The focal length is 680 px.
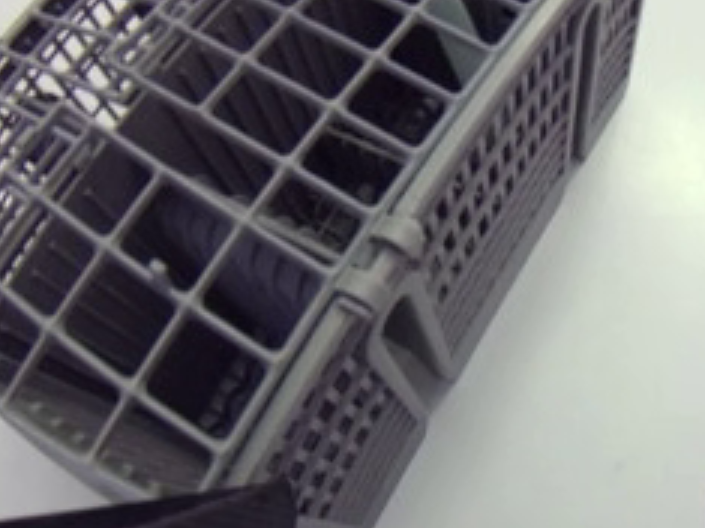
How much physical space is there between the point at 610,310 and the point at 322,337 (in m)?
0.135

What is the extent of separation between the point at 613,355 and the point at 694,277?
43mm

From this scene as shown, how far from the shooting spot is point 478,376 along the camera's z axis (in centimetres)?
22.6

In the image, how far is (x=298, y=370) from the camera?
12.5 cm

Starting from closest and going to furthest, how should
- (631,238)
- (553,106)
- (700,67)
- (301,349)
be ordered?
(301,349) → (553,106) → (631,238) → (700,67)

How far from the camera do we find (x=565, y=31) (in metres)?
0.164

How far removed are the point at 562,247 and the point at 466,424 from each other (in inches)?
2.89

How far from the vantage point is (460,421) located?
0.221m

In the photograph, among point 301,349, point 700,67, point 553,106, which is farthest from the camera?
point 700,67

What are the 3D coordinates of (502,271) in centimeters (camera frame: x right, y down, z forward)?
(4.8, 0.2, 21.5)

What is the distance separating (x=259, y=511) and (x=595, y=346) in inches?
6.25

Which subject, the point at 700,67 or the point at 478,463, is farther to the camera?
the point at 700,67

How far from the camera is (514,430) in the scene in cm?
21.5

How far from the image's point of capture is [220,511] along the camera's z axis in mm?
84

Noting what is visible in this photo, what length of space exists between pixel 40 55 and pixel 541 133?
0.148 m

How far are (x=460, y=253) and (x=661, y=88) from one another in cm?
14.8

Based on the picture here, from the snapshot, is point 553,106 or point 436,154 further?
point 553,106

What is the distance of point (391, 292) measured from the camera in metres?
0.139

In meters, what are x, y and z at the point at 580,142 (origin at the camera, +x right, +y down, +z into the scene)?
(0.079, -0.044, 0.229)

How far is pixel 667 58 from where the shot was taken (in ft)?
0.863

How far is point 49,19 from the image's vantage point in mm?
182

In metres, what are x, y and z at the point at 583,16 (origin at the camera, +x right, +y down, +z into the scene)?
(0.059, -0.068, 0.166)

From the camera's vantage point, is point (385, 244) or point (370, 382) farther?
point (370, 382)
